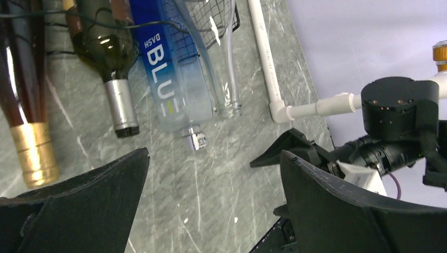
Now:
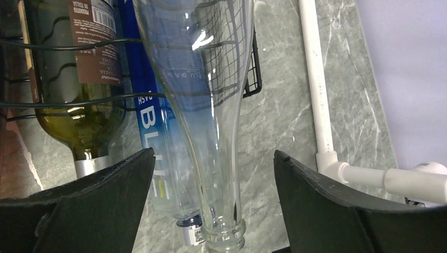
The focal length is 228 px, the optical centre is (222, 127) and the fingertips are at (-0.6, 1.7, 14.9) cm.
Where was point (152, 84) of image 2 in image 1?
[160, 27]
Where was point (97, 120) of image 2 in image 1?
[120, 53]
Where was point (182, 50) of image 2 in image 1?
out of view
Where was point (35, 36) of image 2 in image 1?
out of view
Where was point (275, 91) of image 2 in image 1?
[236, 55]
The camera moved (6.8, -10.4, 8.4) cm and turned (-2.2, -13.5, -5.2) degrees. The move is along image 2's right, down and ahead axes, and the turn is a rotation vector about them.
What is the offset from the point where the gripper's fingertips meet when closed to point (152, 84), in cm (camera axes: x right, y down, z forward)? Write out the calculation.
Match in image 1: (160, 27)
Lens distortion: small
With the camera's turn undone = (160, 27) rotated by (2.2, 13.5, 5.2) degrees = (224, 17)
Parallax in x = 224 - 152 = 72 px
Pixels from centre = 224 - 222 = 2 px
Depth = (focal length × move right - pixels from centre × move ahead) / parallax = (228 × 6.8 - 2 × 8.4) / 72 = (1550.4 - 16.8) / 72 = 1533.6 / 72 = 21.3 cm
Right of the camera = (x - centre x) × depth / focal length = (152 - 222) × 21.3 / 228 = -6.5 cm
Down from the camera = (y - centre y) × depth / focal length = (84 - 127) × 21.3 / 228 = -4.0 cm
From the fingertips = (right, down, depth) - fingertips = (-6.5, -4.0, 21.3) - (-0.6, 1.7, 14.9) = (-5.9, -5.7, 6.4) cm
If I closed now, would that point be between the fingertips? no
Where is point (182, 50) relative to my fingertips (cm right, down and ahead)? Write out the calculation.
Match in image 1: out of view, so can't triangulate
Estimated depth ≈ 14.2 cm
Right of the camera = (x - centre x) × depth / focal length = (182 - 222) × 14.2 / 228 = -2.5 cm
Down from the camera = (y - centre y) × depth / focal length = (50 - 127) × 14.2 / 228 = -4.8 cm
From the fingertips = (right, down, depth) - fingertips = (-2.5, -4.8, 14.2) - (-0.6, 1.7, 14.9) = (-1.9, -6.5, -0.7) cm
If I closed now, would that point be between the fingertips? no
